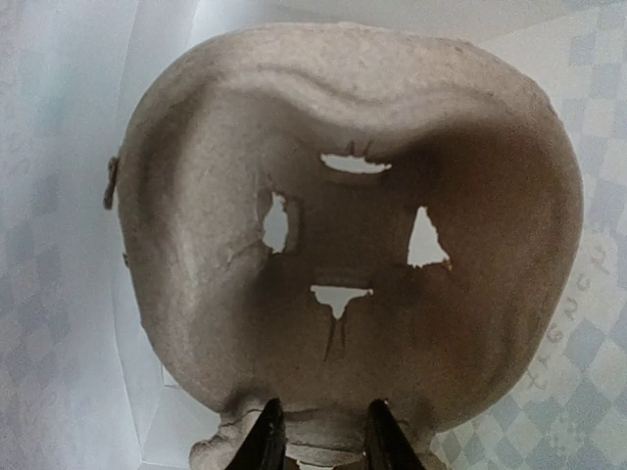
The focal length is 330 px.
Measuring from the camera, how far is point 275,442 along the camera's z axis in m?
0.075

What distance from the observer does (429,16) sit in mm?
159

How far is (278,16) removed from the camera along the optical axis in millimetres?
152

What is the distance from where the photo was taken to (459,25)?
161 millimetres

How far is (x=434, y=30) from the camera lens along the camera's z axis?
0.162m

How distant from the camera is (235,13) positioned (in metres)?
0.149

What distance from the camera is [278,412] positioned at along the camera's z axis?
0.274 feet

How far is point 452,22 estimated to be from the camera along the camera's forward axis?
0.160m
